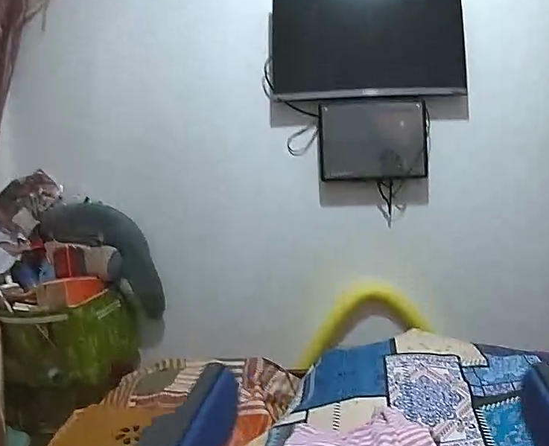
camera range to the spot at pixel 286,266 - 1.8 m.
depth at the spot at pixel 51,44 - 1.9 m.
the spot at pixel 136,62 distance from lens - 1.8 m.
depth to the spot at pixel 36,65 - 1.9 m.
